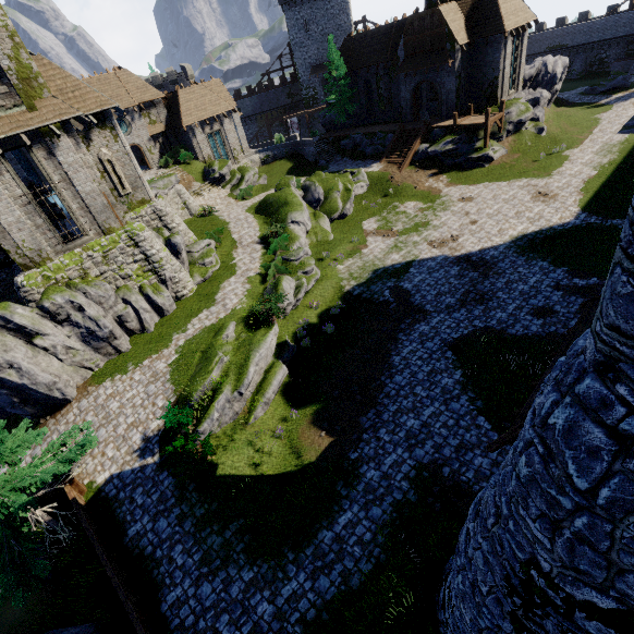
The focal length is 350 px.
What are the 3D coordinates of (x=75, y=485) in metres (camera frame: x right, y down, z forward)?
(-9.65, 6.71, 13.29)

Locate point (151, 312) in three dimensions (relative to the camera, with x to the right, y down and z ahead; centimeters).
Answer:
(-1007, -28, 2077)

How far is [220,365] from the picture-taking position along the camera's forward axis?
16.0m

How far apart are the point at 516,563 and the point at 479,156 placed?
1433 inches

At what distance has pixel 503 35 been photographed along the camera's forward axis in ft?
108

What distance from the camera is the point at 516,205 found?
27.3 metres

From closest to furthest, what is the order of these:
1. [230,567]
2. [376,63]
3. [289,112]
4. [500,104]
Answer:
1. [230,567]
2. [500,104]
3. [376,63]
4. [289,112]

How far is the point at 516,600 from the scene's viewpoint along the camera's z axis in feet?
16.3

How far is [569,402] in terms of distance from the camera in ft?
11.6

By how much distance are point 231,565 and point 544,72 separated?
169 ft

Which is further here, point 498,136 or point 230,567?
point 498,136

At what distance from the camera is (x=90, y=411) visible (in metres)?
16.6

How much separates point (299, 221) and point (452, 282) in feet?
41.2

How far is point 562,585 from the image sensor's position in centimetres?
411

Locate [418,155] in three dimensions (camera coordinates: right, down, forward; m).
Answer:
(10.01, -16.06, 35.74)

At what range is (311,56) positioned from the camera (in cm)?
5764

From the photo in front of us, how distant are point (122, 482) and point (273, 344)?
8.91 metres

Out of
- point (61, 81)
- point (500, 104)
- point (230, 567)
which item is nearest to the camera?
point (230, 567)

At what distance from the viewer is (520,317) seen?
59.8 ft

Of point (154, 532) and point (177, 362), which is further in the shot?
point (177, 362)

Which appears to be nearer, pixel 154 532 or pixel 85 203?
pixel 154 532

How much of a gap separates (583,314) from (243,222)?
83.0 feet

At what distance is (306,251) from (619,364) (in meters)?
21.7
